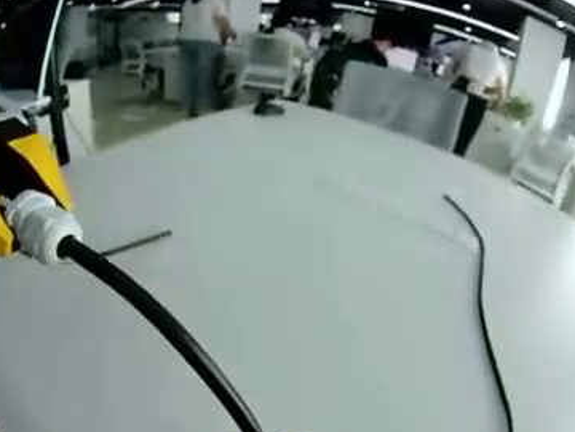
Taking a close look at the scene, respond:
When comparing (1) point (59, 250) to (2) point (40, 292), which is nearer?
(1) point (59, 250)

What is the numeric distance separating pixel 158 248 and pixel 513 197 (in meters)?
0.89

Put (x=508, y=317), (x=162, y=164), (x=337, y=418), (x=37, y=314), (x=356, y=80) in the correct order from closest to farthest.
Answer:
(x=337, y=418) → (x=37, y=314) → (x=508, y=317) → (x=162, y=164) → (x=356, y=80)

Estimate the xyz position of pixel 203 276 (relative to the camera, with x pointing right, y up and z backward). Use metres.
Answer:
(-0.091, -0.064, -0.354)

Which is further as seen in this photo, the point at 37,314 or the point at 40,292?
the point at 40,292

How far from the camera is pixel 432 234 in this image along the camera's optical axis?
51.5cm

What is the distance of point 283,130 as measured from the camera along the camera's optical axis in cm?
87.7

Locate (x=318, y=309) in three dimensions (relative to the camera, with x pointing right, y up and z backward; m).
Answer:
(0.033, -0.095, -0.336)

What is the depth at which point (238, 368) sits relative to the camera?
0.26 m

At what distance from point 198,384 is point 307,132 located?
755 mm

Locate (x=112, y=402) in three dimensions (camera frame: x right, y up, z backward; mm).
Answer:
(-136, -142, -209)

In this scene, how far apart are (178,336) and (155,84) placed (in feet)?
15.38

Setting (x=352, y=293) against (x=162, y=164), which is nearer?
(x=352, y=293)

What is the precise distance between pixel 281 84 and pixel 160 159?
96.12 inches

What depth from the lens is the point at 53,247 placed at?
0.318ft

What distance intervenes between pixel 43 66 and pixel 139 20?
5044 mm

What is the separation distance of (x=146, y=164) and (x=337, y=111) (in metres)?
0.77

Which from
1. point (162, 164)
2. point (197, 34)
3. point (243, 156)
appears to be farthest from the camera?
point (197, 34)

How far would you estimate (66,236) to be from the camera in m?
0.10

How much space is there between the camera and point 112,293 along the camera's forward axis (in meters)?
0.31

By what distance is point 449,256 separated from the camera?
0.46 metres

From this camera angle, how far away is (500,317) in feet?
1.19

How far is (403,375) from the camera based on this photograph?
27.4 centimetres
